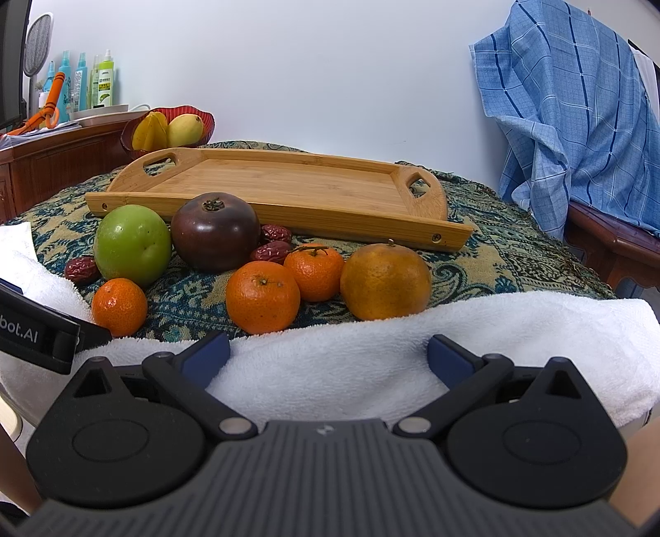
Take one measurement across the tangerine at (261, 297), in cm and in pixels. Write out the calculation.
Real size ≈ 4.0 cm
Edges: (225, 297), (300, 297)
Size in pixels = 300 - 225 = 75 px
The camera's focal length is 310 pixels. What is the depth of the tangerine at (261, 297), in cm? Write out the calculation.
Depth = focal length × real size / size in pixels = 310 × 4.0 / 75 = 16.5 cm
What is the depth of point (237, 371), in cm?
12.0
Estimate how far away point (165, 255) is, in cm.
18.4
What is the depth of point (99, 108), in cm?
49.5
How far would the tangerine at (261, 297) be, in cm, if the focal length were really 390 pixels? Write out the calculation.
Depth = focal length × real size / size in pixels = 390 × 4.0 / 75 = 20.8 cm
